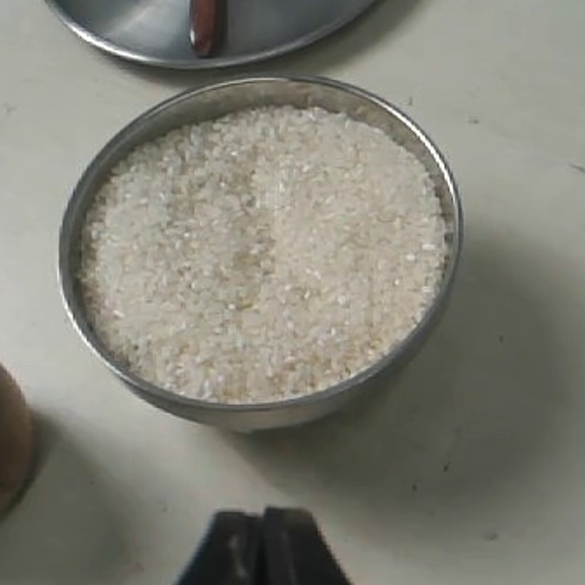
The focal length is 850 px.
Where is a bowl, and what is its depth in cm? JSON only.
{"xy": [210, 101], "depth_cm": 32.6}
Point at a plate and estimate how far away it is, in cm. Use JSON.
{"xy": [125, 6], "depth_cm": 43.3}
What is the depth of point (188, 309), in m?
0.28
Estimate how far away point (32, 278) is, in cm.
37.1
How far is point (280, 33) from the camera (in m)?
0.41
